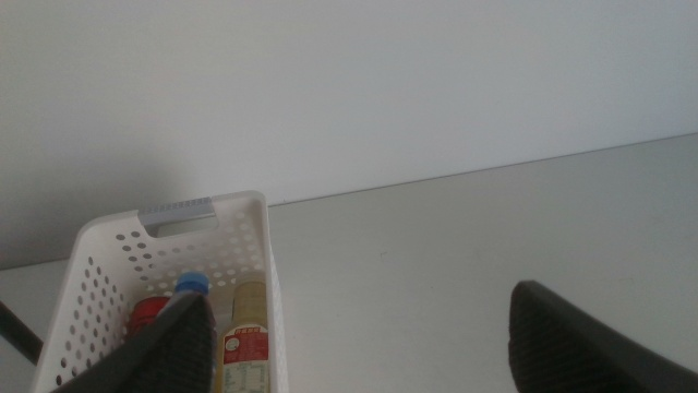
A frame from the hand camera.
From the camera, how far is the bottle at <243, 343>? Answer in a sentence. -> The depth at the bottle at <243, 343> is 46.5 cm.
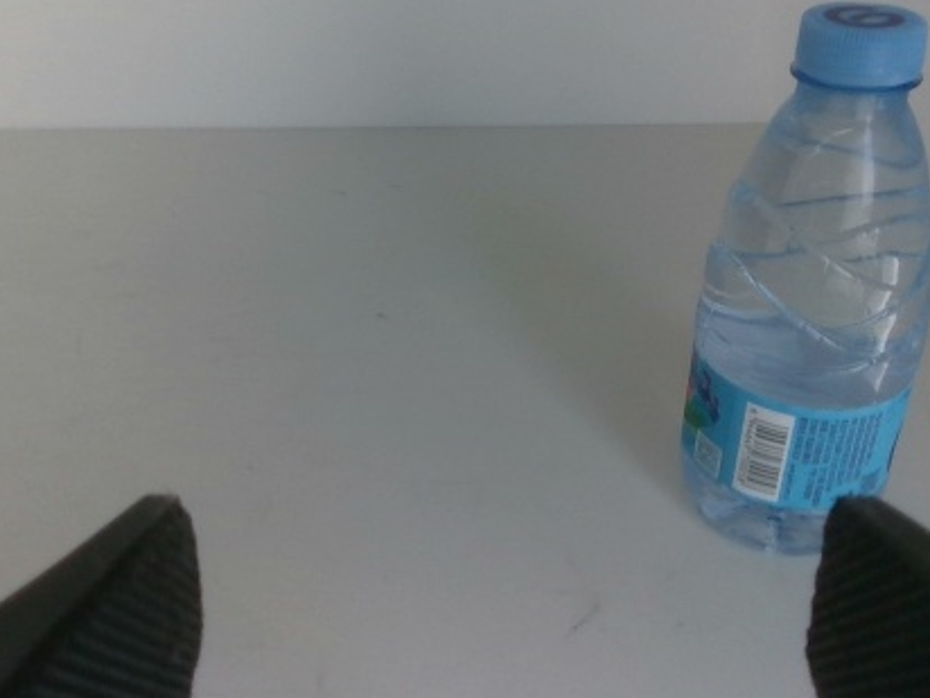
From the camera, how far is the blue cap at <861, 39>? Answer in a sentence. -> The depth at the blue cap at <861, 39> is 24.6 cm.
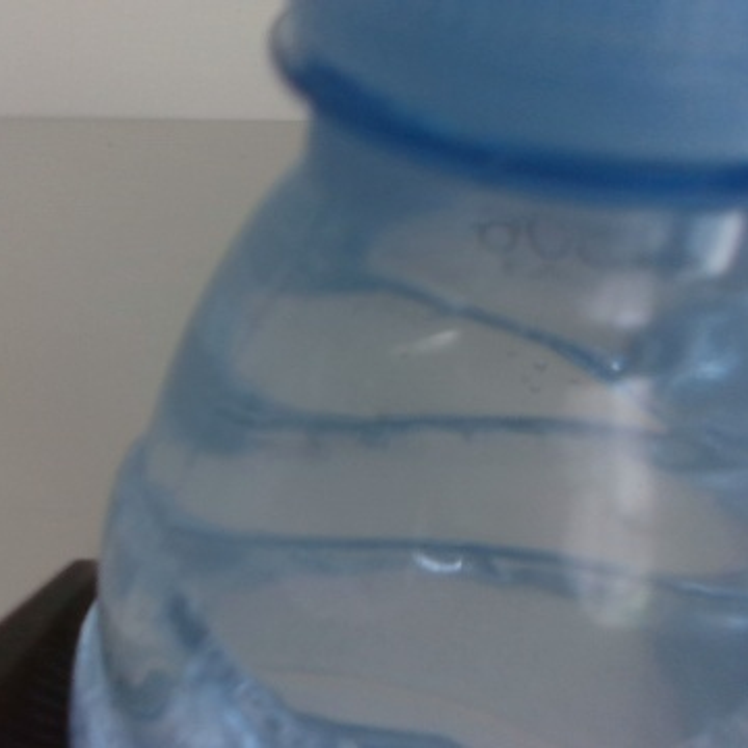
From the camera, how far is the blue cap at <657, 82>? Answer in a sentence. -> The depth at the blue cap at <657, 82> is 35.3 cm.
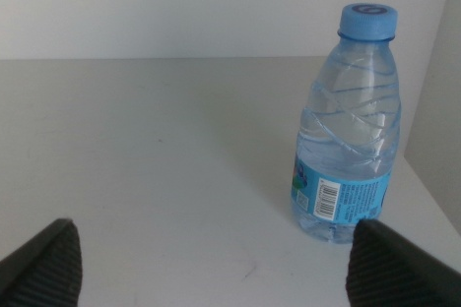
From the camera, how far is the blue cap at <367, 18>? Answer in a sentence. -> The depth at the blue cap at <367, 18> is 24.5 cm.
